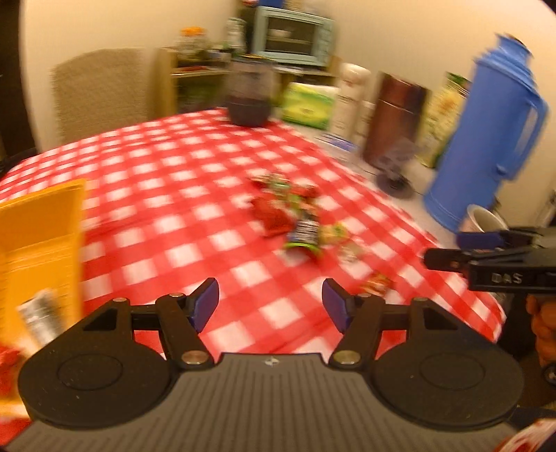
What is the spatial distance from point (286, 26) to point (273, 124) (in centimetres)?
85.4

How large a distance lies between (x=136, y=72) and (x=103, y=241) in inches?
38.62

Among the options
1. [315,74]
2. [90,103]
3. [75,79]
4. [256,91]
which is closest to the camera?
[256,91]

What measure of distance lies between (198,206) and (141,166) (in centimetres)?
16.2

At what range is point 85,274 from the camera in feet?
0.767

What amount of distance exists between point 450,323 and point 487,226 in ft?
1.252

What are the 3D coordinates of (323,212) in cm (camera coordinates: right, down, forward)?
(7.4, -0.9, 36.3)

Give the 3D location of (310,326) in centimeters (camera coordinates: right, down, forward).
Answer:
(3.7, 10.2, 22.9)

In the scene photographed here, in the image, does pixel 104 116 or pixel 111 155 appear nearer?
pixel 111 155

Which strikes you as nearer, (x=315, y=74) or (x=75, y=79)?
(x=75, y=79)

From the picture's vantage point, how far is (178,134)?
0.508 m

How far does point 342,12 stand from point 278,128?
1.060 m

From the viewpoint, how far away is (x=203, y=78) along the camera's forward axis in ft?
4.122

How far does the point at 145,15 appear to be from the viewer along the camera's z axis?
86.6 cm

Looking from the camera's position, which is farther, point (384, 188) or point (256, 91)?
point (256, 91)

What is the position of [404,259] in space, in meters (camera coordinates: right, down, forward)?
(0.175, 0.054, 0.306)

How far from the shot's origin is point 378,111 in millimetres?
450

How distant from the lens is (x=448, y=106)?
504 millimetres

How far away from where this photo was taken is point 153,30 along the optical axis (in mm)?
943

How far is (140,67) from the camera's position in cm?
88.3

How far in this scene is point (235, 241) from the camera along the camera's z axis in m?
0.303

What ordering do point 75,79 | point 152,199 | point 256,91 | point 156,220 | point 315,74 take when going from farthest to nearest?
point 315,74 > point 75,79 > point 256,91 > point 152,199 > point 156,220

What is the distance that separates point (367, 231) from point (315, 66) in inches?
49.63
